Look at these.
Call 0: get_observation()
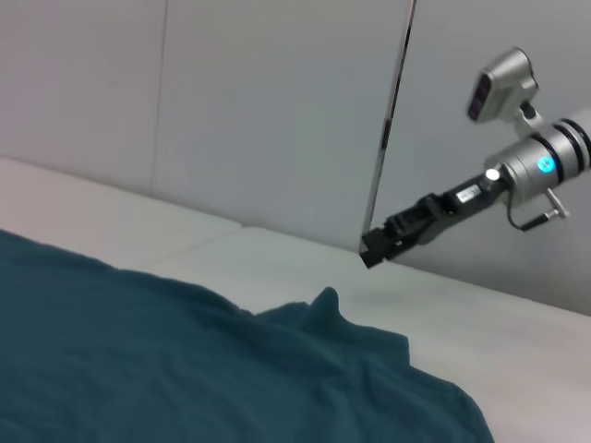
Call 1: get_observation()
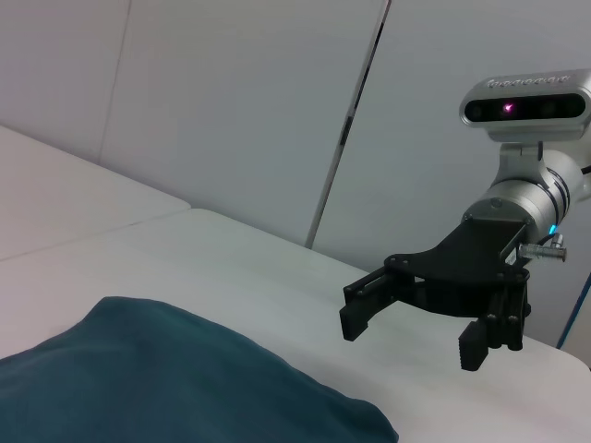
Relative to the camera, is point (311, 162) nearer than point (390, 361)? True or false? false
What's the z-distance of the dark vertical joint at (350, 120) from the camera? 777 millimeters
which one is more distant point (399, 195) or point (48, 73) point (48, 73)
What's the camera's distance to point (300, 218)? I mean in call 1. 829 millimeters
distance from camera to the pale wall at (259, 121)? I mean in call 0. 846 millimeters
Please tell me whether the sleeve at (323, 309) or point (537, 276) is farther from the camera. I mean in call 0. point (537, 276)
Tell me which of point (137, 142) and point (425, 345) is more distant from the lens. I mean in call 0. point (137, 142)
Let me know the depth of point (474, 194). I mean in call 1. 749 millimeters
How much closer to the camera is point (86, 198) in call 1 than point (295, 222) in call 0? 115 millimeters
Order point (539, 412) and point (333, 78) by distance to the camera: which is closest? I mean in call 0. point (539, 412)
